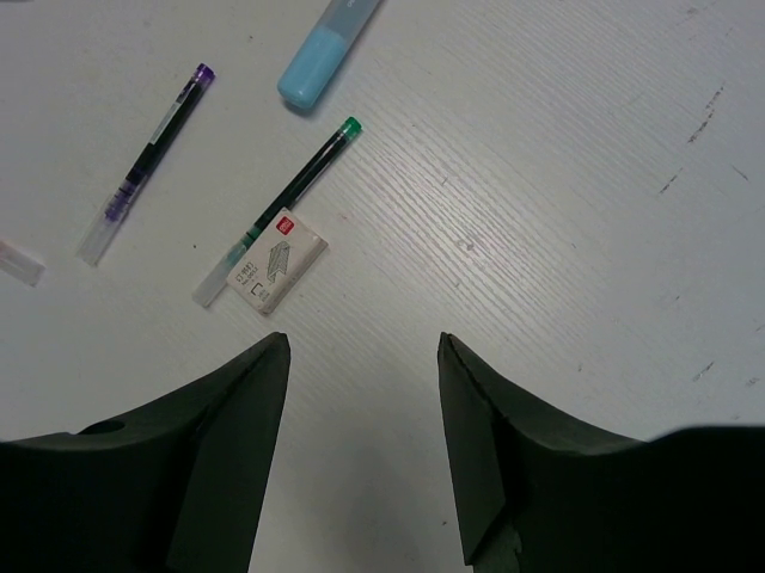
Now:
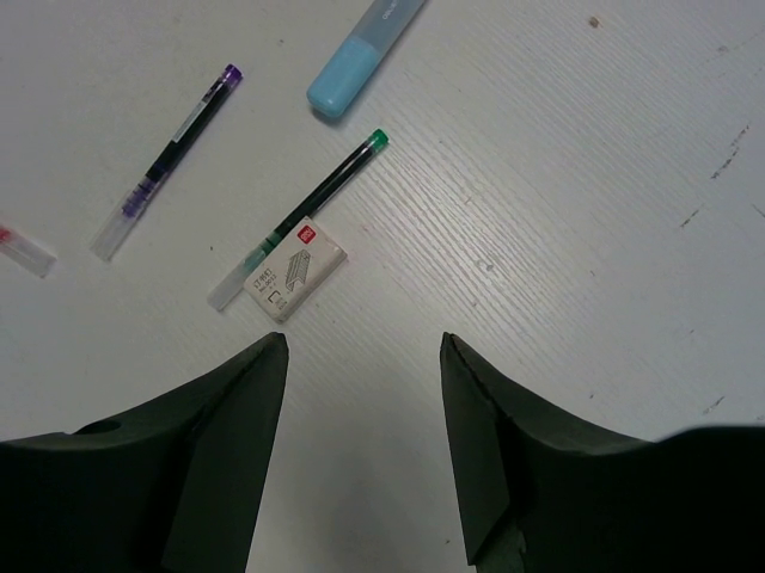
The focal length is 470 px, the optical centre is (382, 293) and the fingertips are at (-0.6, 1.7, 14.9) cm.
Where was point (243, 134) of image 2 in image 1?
[218, 131]
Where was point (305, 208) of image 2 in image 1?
[283, 200]
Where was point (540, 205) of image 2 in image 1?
[517, 181]
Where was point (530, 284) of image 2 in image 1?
[511, 261]
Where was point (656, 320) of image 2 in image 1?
[641, 289]
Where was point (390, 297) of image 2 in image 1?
[372, 283]
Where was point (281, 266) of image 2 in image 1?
[262, 259]
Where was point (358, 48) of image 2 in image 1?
[326, 38]
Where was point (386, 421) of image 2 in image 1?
[378, 408]
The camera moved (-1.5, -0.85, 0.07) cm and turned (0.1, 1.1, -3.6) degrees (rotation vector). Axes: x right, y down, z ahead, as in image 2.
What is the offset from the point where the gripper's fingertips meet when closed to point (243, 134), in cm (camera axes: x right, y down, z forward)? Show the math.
Match in image 1: (218, 131)
Lens distortion: small
With the camera's turn undone = (218, 131) rotated by (-0.1, -1.1, 3.6) degrees = (218, 121)
Disparity in x = 218 - 243 = -25 px
Pixels from centre = 218 - 382 = -164 px
Depth = (focal length · move right - pixels from centre · move ahead) / disparity = (470 · (-1.5) - (-164) · 0.07) / (-25) = (-705 - (-11.48)) / (-25) = -693.52 / (-25) = 27.7 cm
Right of the camera = (x - centre x) · depth / focal length = (243 - 382) · 27.7 / 470 = -8.2 cm
Down from the camera = (y - centre y) · depth / focal length = (134 - 293) · 27.7 / 470 = -9.4 cm
Offset = (right, down, depth) - fingertips = (-8.2, -9.4, 27.7) - (-0.6, 1.7, 14.9) = (-7.6, -11.1, 12.8) cm
Is that point where the fingertips would close? no
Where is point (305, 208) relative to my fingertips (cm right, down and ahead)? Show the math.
Match in image 1: (283, 200)
Lens distortion: small
With the camera's turn undone = (283, 200) rotated by (-0.1, -1.1, 3.6) degrees = (280, 194)
Disparity in x = 280 - 305 = -25 px
Pixels from centre = 280 - 382 = -102 px
Depth = (focal length · move right - pixels from centre · move ahead) / disparity = (470 · (-1.5) - (-102) · 0.07) / (-25) = (-705 - (-7.14)) / (-25) = -697.86 / (-25) = 27.9 cm
Right of the camera = (x - centre x) · depth / focal length = (305 - 382) · 27.9 / 470 = -4.6 cm
Down from the camera = (y - centre y) · depth / focal length = (208 - 293) · 27.9 / 470 = -5.0 cm
Offset = (right, down, depth) - fingertips = (-4.6, -5.0, 27.9) - (-0.6, 1.7, 14.9) = (-4.0, -6.7, 13.0) cm
Is that point where the fingertips would close? no
